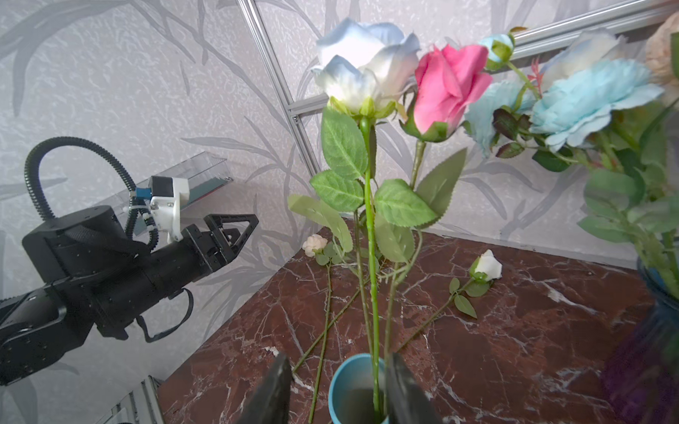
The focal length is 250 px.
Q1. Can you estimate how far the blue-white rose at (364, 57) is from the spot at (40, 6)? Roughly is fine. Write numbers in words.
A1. Seven hundred eight millimetres.

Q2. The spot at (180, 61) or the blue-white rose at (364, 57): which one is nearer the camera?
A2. The blue-white rose at (364, 57).

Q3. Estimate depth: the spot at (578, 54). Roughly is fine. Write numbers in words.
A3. Two hundred forty-three millimetres.

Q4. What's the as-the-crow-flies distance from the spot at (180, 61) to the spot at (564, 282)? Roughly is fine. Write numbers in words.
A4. Nine hundred sixty-six millimetres.

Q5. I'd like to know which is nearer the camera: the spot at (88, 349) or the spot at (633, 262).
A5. The spot at (633, 262).

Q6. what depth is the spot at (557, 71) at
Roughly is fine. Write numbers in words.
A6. Two hundred fifty-one millimetres.

